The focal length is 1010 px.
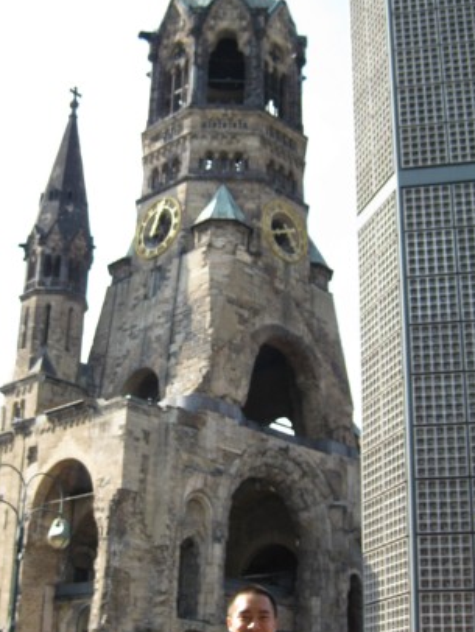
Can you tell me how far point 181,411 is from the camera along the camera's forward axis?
4443cm

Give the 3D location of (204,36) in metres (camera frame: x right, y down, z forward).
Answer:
(-1.90, -16.17, 58.43)

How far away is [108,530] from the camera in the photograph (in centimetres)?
4082

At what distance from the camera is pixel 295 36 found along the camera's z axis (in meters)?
61.6

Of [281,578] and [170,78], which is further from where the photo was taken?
[170,78]

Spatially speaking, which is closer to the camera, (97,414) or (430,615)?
(430,615)

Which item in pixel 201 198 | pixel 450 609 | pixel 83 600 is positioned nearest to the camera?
pixel 450 609

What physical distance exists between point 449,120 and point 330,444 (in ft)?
56.3

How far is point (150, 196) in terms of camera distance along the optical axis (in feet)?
185

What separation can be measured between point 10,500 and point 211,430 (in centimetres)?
1051

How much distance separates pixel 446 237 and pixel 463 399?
694 cm

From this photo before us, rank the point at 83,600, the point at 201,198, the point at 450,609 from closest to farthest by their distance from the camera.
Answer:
the point at 450,609 → the point at 83,600 → the point at 201,198

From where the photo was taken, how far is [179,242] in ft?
172

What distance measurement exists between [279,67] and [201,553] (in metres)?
30.5

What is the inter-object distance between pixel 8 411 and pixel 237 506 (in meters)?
13.4

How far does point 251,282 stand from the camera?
167 feet

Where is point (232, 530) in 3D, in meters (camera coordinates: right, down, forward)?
(-0.25, 11.59, 54.45)

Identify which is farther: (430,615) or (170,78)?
(170,78)

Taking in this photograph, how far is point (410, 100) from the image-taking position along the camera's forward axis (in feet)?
145

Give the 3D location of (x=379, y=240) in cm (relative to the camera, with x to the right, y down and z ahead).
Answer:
(607, -323, 4347)

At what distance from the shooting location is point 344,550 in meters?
48.0

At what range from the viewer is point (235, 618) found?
5.09 m

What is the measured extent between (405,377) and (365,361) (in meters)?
3.45
